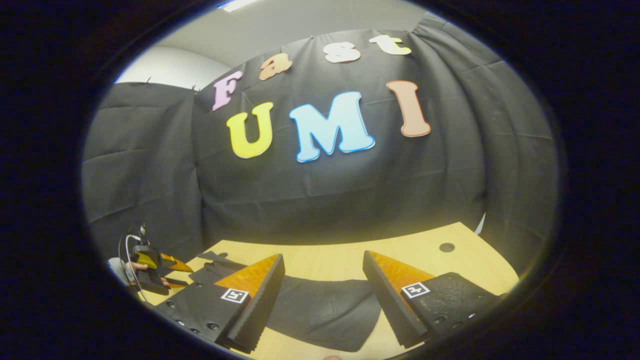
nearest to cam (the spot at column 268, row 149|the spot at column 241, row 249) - the spot at column 241, row 249
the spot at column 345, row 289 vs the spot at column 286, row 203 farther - the spot at column 286, row 203
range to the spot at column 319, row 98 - 639 mm
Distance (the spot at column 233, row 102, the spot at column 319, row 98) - 571 mm
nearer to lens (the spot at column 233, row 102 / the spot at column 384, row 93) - the spot at column 384, row 93
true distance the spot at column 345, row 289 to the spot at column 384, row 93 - 818 mm
